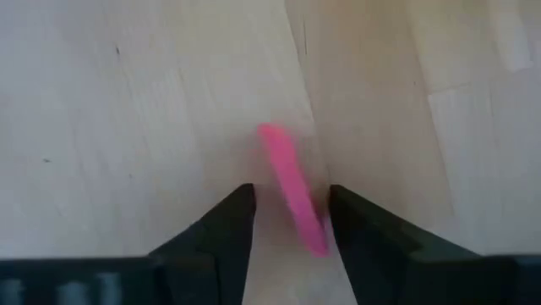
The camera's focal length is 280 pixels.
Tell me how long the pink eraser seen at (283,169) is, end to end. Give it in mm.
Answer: About 52 millimeters, I think.
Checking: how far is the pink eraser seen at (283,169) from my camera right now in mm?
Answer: 97 millimeters from the camera.
